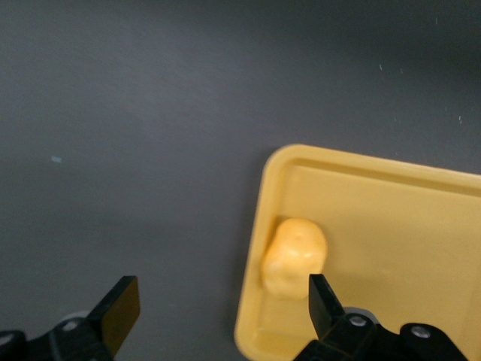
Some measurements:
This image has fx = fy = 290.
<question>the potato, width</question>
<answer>6.4 centimeters</answer>
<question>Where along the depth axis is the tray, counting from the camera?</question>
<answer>34.2 centimeters</answer>
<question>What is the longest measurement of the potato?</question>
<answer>9.4 centimeters</answer>
